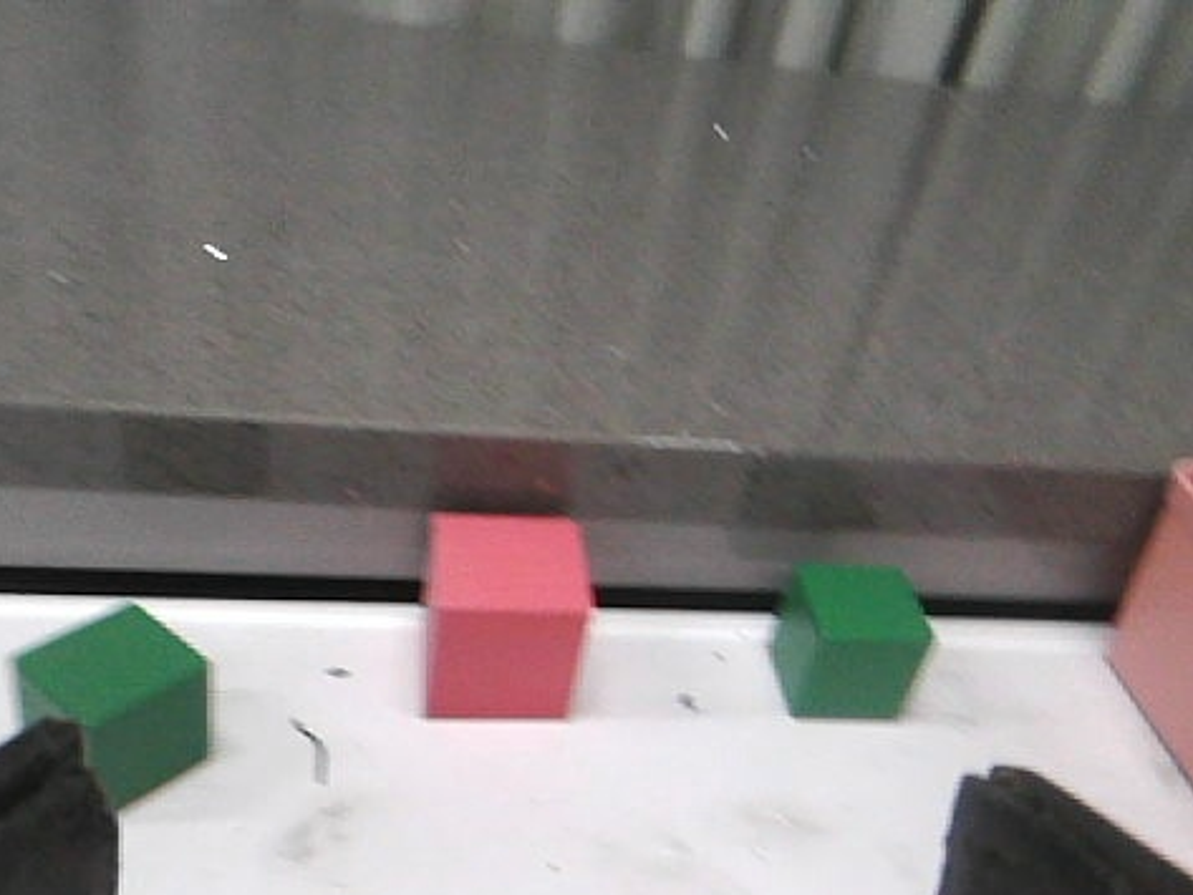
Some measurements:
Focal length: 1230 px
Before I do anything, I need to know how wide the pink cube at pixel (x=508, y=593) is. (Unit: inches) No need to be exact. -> I'd say 2 inches.
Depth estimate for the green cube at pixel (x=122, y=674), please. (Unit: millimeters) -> I'd say 420 millimeters.
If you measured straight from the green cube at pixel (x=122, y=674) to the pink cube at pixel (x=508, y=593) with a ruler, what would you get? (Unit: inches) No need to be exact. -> Roughly 5 inches.
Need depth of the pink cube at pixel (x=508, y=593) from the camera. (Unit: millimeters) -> 466 millimeters from the camera.
